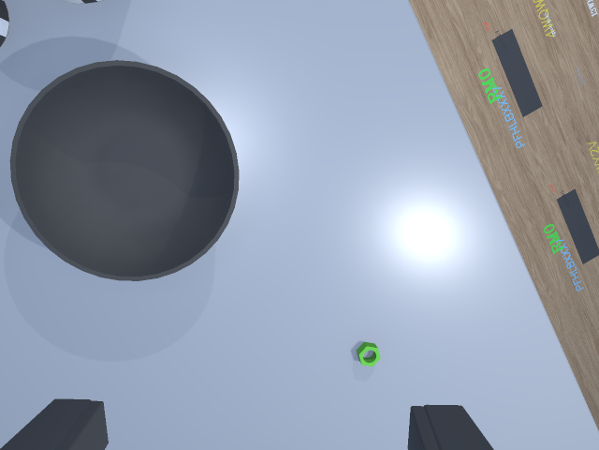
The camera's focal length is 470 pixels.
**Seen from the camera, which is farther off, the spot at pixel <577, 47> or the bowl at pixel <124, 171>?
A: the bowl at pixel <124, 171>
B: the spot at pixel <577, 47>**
B

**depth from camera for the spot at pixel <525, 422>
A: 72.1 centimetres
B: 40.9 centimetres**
B

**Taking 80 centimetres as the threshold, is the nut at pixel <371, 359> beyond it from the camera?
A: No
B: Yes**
A

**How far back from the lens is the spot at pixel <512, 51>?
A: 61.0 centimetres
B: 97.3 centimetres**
B

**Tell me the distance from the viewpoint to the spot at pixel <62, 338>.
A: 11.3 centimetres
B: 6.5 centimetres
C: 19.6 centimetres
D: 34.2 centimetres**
D

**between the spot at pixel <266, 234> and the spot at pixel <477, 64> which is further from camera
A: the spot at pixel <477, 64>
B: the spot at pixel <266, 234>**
A

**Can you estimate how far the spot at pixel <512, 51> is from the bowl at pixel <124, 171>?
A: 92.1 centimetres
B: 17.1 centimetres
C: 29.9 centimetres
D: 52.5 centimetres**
A

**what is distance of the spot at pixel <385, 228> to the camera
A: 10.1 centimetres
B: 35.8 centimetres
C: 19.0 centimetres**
B

